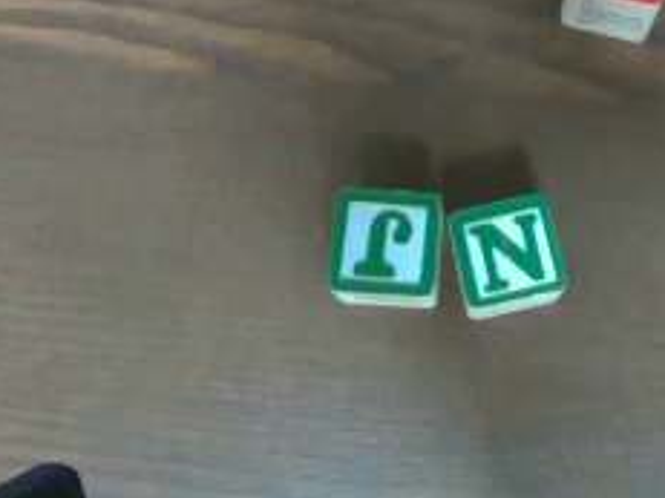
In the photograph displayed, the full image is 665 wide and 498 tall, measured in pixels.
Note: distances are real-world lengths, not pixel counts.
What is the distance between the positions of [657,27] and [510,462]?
15.1 centimetres

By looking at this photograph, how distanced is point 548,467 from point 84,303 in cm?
15.0

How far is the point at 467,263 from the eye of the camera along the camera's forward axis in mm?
265

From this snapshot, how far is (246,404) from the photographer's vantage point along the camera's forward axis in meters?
0.299

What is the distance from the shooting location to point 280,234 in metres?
0.306

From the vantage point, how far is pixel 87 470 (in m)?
0.303

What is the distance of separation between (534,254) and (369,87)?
8.5cm

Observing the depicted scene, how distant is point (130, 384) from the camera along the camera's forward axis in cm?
30.5

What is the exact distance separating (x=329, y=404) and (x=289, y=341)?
2.3cm

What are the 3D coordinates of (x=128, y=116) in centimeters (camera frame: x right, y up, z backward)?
(-6.3, 4.3, -32.0)

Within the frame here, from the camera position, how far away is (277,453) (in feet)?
0.968

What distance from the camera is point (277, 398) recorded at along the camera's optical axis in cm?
29.8

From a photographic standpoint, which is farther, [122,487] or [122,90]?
[122,90]

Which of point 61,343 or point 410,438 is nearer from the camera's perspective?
point 410,438

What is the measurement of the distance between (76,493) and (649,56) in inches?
9.86

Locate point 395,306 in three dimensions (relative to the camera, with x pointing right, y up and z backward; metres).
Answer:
(0.021, -0.018, -0.296)

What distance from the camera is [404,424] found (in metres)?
0.291

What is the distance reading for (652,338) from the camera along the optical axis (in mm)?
283

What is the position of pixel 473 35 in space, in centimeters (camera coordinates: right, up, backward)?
(4.7, 7.1, -30.8)

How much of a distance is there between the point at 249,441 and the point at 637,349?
121 mm
